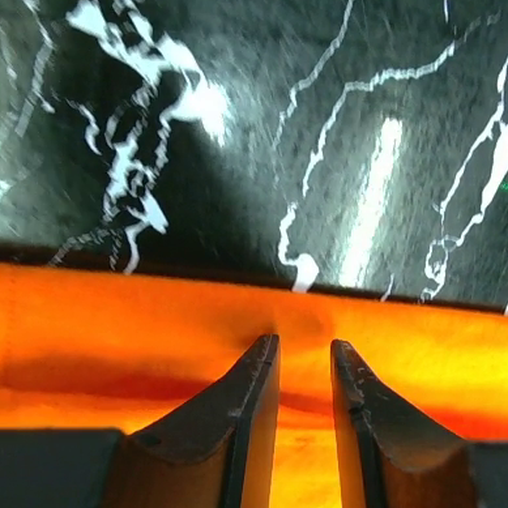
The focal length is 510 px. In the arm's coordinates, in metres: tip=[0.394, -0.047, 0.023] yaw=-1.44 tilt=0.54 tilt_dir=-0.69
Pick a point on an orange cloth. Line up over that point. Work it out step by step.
Orange cloth: at (0, 344)
Where the gripper would land: (298, 340)
Gap right in the image ≈ -0.074 m
Gap up in the image ≈ 0.019 m
Image right, in the arm's axes = (cos(yaw), sin(yaw)) = (cos(-1.44), sin(-1.44)) = (0.130, -0.991)
Image up, in the arm's axes = (-sin(yaw), cos(yaw)) = (0.991, 0.130)
Move = gap right · image right + gap up · image up = -0.074 · (0.130, -0.991) + 0.019 · (0.991, 0.130) = (0.009, 0.076) m
Target = tip + move = (0.394, -0.047) + (0.009, 0.076) = (0.403, 0.029) m
Distance to move = √(0.009² + 0.076²) = 0.077 m
Lined up before the move (within 0.02 m)? 0.077 ≥ 0.02, so no
